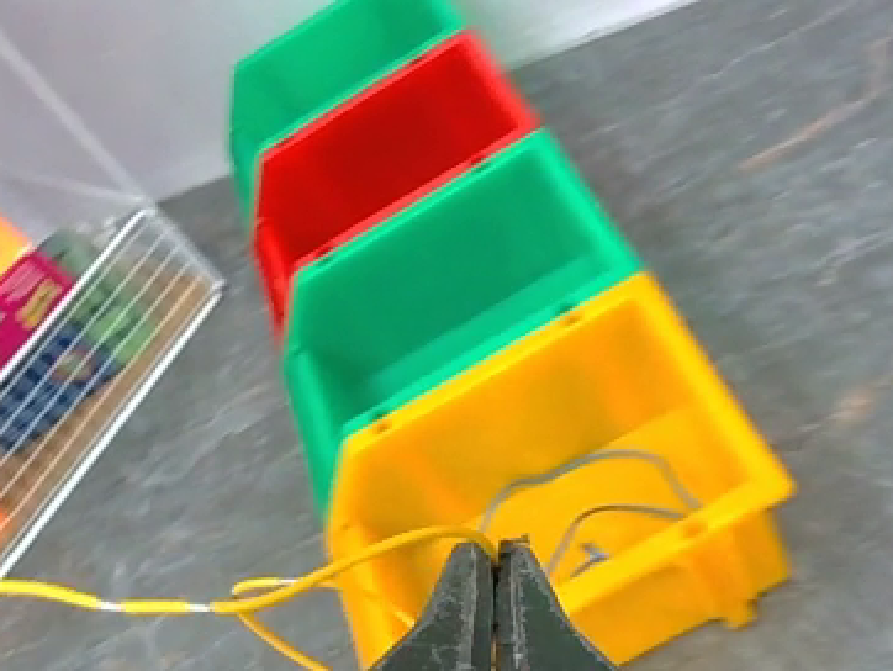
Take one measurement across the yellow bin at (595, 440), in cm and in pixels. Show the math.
Actual span ≈ 13.0 cm
Edges: (475, 367), (640, 653)
Span in pixels = √((640 - 475)² + (653 - 367)²) = 330 px
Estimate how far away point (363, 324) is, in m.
0.500
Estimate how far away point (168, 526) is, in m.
0.534
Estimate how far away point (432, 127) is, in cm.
56.6
